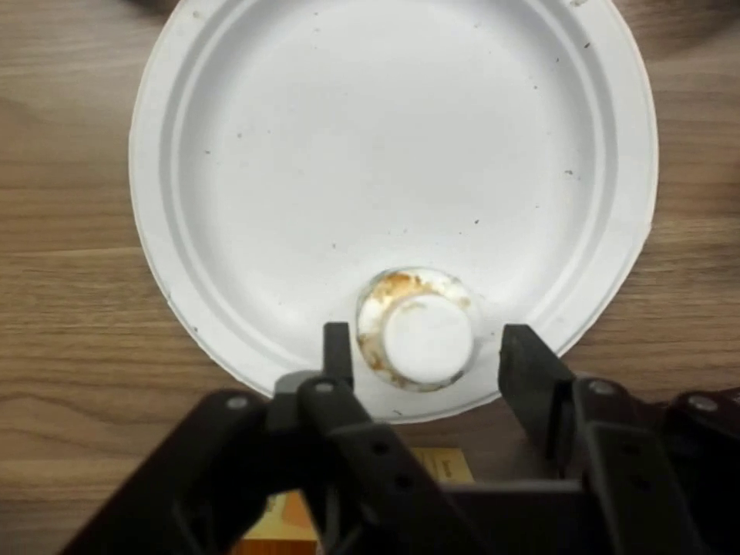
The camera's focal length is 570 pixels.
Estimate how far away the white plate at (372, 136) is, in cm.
24.0
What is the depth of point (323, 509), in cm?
11.0
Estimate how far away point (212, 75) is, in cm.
24.9
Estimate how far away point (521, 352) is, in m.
0.152
